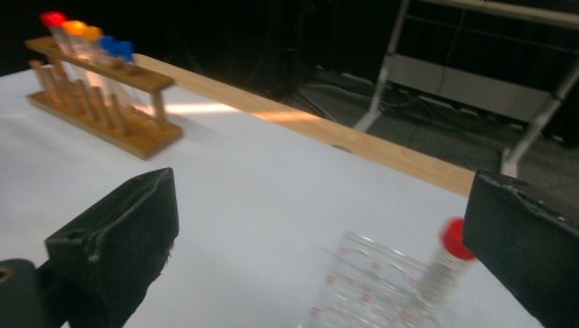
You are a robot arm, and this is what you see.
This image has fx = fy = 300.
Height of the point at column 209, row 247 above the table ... 0 mm
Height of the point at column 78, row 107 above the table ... 27 mm
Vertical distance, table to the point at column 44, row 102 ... 15 mm
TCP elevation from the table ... 166 mm
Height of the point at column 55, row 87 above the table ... 37 mm
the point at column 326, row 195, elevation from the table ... 0 mm
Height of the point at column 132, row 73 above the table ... 86 mm
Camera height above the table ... 238 mm
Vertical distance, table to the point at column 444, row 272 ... 99 mm
